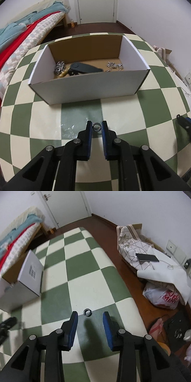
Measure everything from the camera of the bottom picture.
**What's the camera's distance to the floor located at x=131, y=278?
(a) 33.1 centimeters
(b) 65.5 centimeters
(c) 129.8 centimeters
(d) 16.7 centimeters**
b

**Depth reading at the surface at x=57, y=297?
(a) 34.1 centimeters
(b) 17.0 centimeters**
b

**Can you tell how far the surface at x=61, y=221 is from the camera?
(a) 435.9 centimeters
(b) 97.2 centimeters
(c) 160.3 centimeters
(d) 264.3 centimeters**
c

